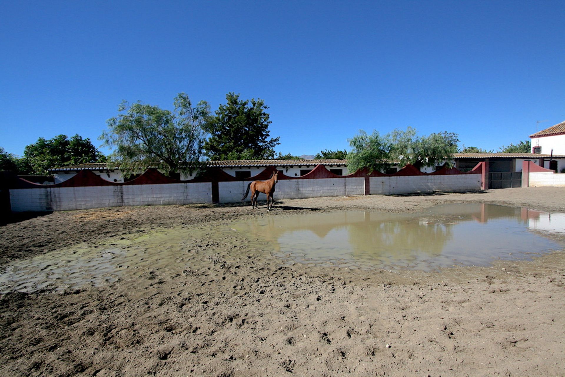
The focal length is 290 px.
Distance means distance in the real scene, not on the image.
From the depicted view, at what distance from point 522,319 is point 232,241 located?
6423mm

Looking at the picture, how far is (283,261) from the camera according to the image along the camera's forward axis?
624cm

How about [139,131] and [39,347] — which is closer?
[39,347]

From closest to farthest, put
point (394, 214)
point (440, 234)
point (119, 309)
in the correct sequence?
1. point (119, 309)
2. point (440, 234)
3. point (394, 214)

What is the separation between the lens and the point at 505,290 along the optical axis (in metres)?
4.34

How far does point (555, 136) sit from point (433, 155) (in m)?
24.9

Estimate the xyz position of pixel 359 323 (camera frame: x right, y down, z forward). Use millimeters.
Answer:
(928, 1633, 3488)

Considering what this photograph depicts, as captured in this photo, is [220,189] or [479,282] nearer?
[479,282]

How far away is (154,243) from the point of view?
8.11 meters

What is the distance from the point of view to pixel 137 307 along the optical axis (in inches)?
162

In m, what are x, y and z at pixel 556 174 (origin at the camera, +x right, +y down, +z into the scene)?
(23.06, -1.15, 24.25)

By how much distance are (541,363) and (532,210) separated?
14071 mm

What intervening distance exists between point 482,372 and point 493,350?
1.38ft

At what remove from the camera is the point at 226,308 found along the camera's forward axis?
4.04 m

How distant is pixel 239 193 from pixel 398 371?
1641 cm

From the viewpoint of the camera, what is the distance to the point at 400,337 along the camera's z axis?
3.16 meters

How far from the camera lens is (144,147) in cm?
1598

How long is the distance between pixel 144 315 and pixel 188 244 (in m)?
4.12

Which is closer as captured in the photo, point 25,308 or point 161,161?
point 25,308

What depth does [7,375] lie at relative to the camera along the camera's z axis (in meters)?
2.77

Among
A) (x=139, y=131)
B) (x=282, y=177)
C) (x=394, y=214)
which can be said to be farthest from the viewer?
(x=282, y=177)

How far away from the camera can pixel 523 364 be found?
262 centimetres

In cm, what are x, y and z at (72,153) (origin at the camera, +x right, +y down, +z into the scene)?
(-2372, -394, 3256)
